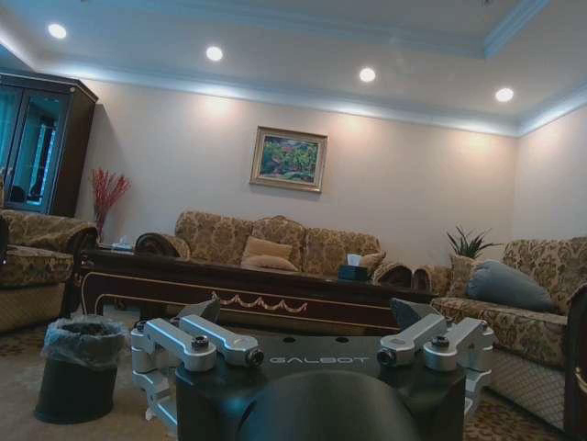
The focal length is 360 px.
In this image, the depth of the bin at (78,367) is roughly 1.14 m.
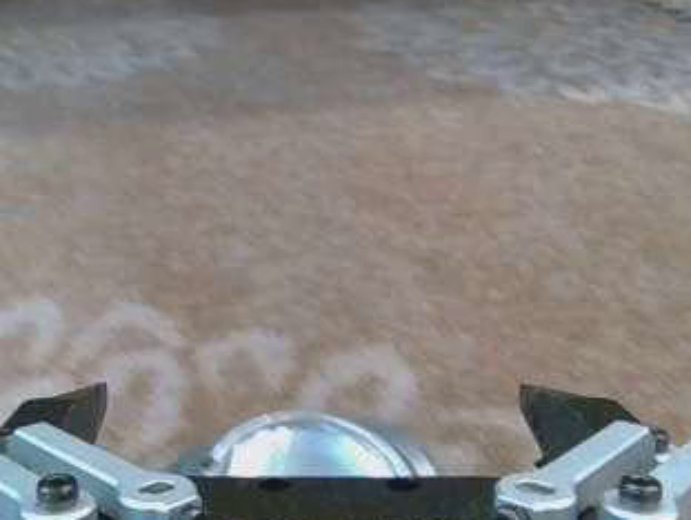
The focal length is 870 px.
In this image, the depth of the spot at (83,256) is roughly 0.38 m.
